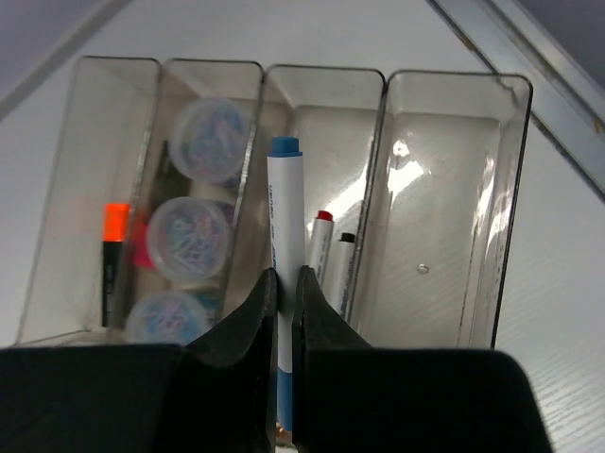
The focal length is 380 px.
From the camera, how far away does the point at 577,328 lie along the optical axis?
0.771 feet

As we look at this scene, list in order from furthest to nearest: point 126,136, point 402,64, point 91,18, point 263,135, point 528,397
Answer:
point 91,18, point 126,136, point 402,64, point 263,135, point 528,397

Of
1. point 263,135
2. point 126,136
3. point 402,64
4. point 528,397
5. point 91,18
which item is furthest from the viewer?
point 91,18

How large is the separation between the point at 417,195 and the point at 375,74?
0.091m

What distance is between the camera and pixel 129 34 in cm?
35.0

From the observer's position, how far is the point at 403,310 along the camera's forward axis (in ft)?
0.858

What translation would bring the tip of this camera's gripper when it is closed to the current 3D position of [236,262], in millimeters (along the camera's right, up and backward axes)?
(-40, -3, -99)

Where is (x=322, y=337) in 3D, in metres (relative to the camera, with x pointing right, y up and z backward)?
(0.004, -0.024, -0.081)

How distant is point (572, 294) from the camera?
238mm

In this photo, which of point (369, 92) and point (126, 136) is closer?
point (369, 92)

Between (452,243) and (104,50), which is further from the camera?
(104,50)

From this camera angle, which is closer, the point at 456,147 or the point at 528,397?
the point at 528,397

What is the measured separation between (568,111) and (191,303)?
0.288m

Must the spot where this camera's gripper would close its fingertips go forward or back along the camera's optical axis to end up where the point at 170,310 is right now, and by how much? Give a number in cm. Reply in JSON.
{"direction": "forward", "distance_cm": 9.9}

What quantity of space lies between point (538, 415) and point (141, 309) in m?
0.266

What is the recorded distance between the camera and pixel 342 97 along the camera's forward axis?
27.4 cm

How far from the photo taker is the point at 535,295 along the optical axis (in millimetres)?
243

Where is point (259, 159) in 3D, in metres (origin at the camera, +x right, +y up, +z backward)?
(-0.031, 0.047, -0.255)

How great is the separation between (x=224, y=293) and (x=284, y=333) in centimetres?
13.1

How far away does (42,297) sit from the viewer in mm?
288

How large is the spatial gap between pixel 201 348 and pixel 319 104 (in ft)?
0.826

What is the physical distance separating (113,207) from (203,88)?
12.8 cm

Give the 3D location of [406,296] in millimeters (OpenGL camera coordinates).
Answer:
(71, -48, -262)

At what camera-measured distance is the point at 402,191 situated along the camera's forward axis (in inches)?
10.64

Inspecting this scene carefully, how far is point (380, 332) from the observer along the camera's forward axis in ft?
0.866

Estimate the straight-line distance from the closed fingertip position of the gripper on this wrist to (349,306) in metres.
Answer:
0.130

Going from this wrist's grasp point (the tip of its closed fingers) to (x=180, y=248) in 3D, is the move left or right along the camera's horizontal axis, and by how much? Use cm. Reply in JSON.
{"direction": "left", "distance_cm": 7.9}
